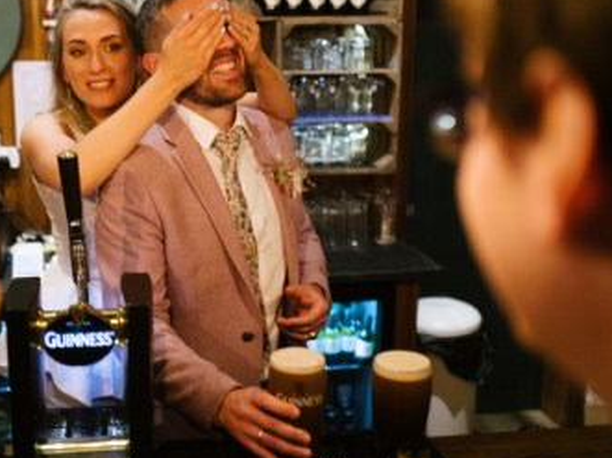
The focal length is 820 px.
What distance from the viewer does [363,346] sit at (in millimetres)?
3841

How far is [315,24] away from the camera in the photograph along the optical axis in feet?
12.5

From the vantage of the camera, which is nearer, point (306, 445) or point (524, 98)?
point (524, 98)

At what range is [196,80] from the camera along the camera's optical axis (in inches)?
88.4

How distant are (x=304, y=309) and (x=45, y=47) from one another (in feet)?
6.82

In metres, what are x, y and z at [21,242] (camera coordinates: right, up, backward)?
(-1.30, -0.07, -3.66)

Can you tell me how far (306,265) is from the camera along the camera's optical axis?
102 inches

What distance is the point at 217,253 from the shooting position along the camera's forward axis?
7.25 ft

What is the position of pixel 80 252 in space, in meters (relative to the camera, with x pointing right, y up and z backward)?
(-0.44, -0.05, -1.56)

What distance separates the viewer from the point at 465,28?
637mm

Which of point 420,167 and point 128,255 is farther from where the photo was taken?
point 420,167

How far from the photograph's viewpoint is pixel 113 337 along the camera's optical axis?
1541 mm

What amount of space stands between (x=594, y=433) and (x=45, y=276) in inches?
71.3

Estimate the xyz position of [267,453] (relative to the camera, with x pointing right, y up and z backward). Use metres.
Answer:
(-0.08, -0.43, -1.58)

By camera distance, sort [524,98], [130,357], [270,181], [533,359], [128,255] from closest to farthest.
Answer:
[524,98] → [130,357] → [128,255] → [270,181] → [533,359]

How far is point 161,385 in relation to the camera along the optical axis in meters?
1.88

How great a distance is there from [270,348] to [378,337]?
147 cm

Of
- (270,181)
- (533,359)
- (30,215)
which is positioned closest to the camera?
(270,181)

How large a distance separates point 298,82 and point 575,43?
10.9ft

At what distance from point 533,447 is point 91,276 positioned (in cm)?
124

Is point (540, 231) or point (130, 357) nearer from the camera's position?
point (540, 231)

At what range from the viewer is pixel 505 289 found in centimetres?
65

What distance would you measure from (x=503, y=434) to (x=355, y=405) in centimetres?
226
